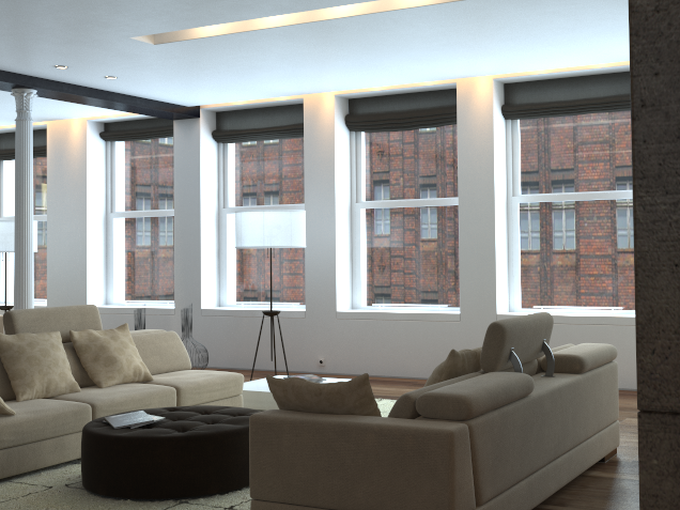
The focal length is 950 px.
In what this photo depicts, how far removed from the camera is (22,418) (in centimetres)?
573

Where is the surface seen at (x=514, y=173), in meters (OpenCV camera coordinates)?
(1.77, -0.82, 9.50)

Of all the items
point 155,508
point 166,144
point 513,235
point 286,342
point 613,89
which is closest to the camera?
point 155,508

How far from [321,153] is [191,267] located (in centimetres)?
218

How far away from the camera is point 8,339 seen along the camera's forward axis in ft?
20.9

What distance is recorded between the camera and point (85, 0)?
21.0 feet

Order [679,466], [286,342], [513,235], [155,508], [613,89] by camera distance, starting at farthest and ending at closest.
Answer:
[286,342] > [513,235] > [613,89] > [155,508] > [679,466]

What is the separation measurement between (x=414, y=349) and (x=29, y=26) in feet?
15.7

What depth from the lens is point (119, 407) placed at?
6.36m

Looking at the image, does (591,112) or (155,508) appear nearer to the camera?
(155,508)

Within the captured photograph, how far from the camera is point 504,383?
4344 mm

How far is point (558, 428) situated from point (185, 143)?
7.35 meters

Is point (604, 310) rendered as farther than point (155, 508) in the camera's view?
Yes

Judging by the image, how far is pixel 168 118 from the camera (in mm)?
11182

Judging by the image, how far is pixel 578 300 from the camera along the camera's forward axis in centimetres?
914

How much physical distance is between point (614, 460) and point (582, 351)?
775 mm

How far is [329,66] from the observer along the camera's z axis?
863cm

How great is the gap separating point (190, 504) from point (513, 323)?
6.25ft

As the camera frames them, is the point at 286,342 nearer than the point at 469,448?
No

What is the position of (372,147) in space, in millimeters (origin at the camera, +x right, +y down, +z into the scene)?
(359, -1186, 10379)

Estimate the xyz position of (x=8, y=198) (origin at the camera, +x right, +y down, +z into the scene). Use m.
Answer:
(-4.52, -0.78, 13.38)

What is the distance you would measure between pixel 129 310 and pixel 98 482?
6669mm

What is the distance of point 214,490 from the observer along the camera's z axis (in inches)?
202
